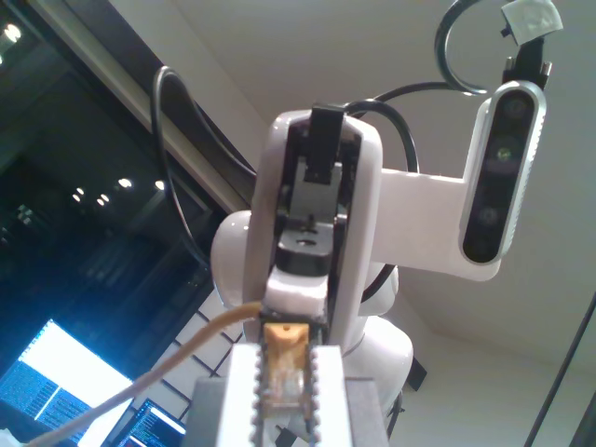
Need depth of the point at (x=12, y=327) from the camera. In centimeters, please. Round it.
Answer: Around 254 centimeters
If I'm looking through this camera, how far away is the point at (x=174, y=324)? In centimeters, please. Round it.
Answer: Around 297 centimeters
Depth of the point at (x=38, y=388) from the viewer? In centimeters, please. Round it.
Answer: Around 196 centimeters
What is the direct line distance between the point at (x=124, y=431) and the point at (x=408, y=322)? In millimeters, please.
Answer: Around 1695 millimeters
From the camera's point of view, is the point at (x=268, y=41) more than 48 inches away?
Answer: Yes
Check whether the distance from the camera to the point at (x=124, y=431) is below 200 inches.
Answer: Yes
